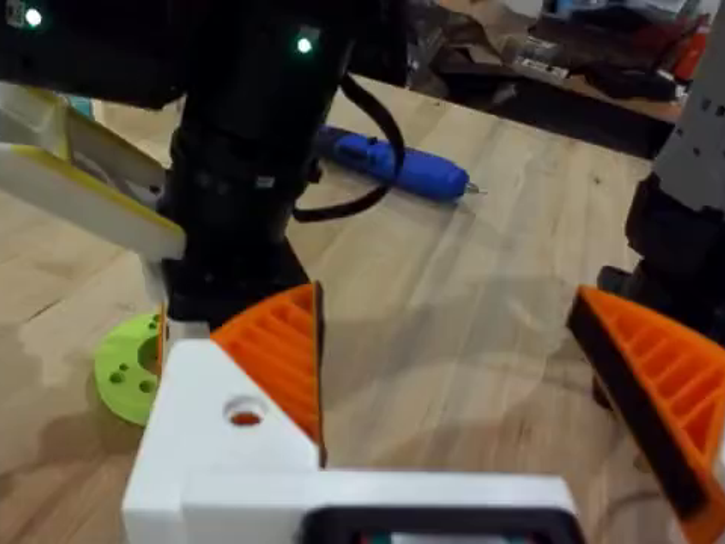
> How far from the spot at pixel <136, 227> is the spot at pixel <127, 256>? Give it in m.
0.267
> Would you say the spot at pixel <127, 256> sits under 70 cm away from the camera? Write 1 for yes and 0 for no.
1
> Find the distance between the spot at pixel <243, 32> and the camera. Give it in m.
0.189
